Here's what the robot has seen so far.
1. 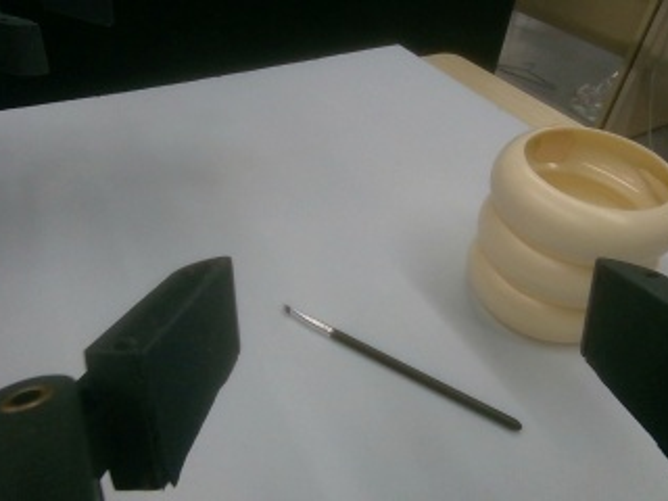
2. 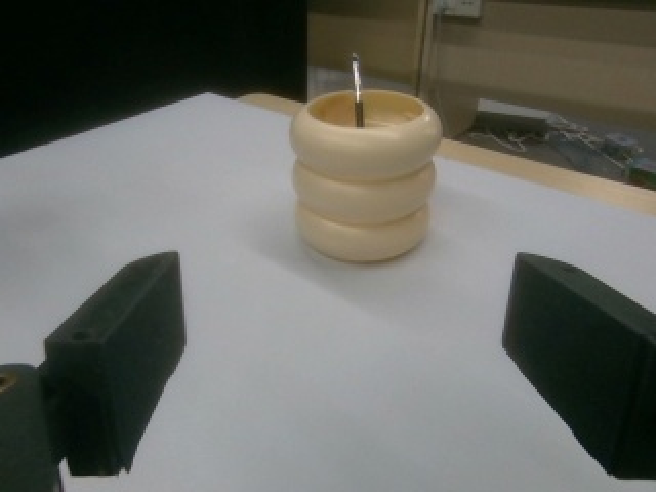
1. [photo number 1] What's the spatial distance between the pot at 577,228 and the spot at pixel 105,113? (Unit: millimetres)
I'd say 432 millimeters.
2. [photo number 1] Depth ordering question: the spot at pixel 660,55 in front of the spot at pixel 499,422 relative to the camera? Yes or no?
no
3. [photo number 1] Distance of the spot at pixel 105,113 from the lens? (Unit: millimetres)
Roughly 452 millimeters.
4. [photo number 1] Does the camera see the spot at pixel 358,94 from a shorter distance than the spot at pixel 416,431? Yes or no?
no
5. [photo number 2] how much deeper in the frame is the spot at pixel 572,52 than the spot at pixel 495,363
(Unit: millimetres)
The spot at pixel 572,52 is farther by 1141 millimeters.
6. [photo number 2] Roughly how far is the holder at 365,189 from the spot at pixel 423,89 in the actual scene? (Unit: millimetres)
Straight line: 1593 millimeters.
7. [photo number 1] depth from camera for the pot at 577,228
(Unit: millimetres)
Around 205 millimeters.
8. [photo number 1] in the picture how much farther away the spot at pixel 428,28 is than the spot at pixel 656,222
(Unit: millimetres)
886 millimeters.
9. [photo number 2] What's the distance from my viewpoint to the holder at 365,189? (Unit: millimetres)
About 286 millimeters.
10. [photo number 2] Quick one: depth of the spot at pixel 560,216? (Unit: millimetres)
The camera is 379 millimeters from the spot at pixel 560,216.
